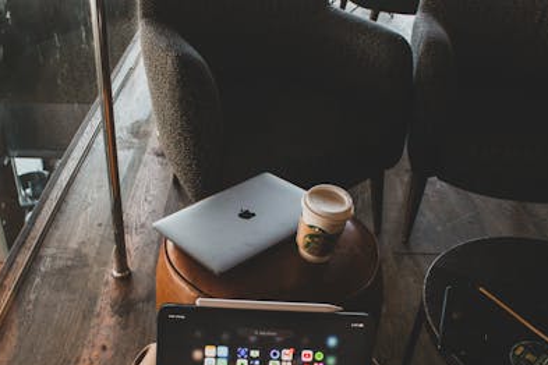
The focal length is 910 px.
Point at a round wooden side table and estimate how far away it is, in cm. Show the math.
Location: (282, 275)
Edge pixels: (156, 280), (379, 272)
Size in pixels = sqrt((379 - 156)^2 + (280 - 272)^2) = 223 px
Physical size ≈ 37.8 cm
Distance = focal length * physical size / size in pixels = 910 * 37.8 / 223 = 154.3 cm
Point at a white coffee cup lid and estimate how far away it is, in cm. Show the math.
Location: (329, 202)
Edge pixels: (306, 194), (353, 209)
Size in pixels = sqrt((353 - 306)^2 + (209 - 194)^2) = 49 px
Physical size ≈ 8.3 cm
Distance = focal length * physical size / size in pixels = 910 * 8.3 / 49 = 154.1 cm
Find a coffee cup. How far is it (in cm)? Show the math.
Location: (322, 220)
Edge pixels: (308, 261), (335, 185)
Size in pixels = sqrt((335 - 308)^2 + (261 - 185)^2) = 81 px
Physical size ≈ 13.2 cm
Distance = focal length * physical size / size in pixels = 910 * 13.2 / 81 = 148.3 cm
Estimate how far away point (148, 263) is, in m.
2.077
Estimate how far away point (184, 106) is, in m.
1.774
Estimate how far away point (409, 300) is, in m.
2.036
